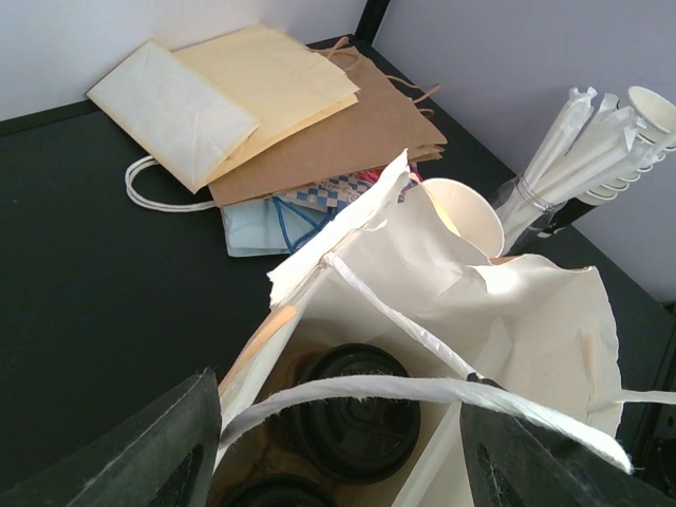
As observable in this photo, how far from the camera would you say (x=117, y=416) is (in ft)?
1.081

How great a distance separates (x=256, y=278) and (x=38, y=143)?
0.273 m

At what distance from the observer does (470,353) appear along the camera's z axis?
10.10 inches

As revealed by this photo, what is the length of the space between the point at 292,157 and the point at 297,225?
0.081 meters

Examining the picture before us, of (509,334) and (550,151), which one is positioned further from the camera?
(550,151)

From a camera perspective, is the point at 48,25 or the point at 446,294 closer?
the point at 446,294

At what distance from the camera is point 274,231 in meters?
0.455

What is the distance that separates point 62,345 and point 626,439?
1.971 feet

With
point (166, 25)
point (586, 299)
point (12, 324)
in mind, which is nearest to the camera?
point (586, 299)

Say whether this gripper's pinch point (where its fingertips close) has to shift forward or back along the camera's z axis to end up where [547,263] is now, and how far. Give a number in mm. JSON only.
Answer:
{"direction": "forward", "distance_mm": 97}

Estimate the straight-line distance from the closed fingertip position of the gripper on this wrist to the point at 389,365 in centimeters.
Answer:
20.2

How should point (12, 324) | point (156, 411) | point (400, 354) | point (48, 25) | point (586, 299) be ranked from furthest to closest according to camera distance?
1. point (48, 25)
2. point (12, 324)
3. point (400, 354)
4. point (586, 299)
5. point (156, 411)

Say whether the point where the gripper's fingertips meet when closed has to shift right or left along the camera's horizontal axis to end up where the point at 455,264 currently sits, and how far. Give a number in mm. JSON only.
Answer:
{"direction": "right", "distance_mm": 57}

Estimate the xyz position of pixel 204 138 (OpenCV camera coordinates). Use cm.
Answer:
(-14.6, -12.7, 44.8)

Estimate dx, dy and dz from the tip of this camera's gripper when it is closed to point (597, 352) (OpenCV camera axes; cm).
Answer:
(10.9, 0.8, 7.9)

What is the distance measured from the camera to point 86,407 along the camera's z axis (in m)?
0.326

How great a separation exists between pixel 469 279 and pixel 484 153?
556mm

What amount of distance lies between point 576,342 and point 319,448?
162mm

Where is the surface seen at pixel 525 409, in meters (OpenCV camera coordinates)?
(0.032, 0.026, 0.071)

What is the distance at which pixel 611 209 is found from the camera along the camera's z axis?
66.5 centimetres

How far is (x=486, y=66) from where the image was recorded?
69.4 centimetres

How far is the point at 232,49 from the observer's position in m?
0.555

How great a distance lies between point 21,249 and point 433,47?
0.694 m

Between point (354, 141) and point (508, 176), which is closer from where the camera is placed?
point (354, 141)

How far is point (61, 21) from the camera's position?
420 millimetres

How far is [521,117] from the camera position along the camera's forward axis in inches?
27.35

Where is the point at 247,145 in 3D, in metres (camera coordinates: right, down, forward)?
(-0.101, -0.123, 0.458)
